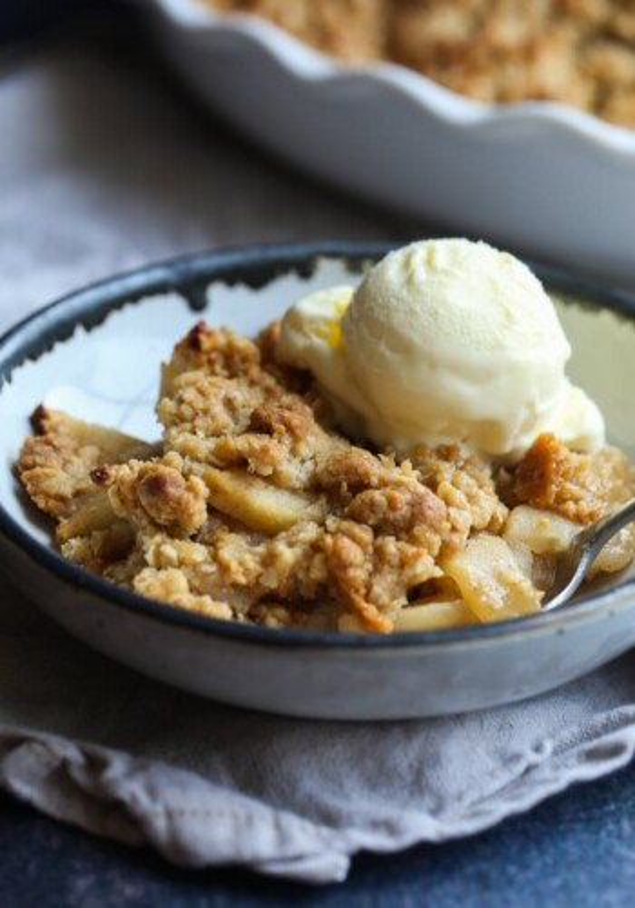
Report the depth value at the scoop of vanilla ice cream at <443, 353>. approximately 476 millimetres
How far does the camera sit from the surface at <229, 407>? approximately 489 millimetres
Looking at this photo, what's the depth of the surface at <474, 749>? approximately 449 millimetres
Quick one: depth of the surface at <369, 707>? approximately 431 millimetres
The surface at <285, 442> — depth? approximately 471 millimetres
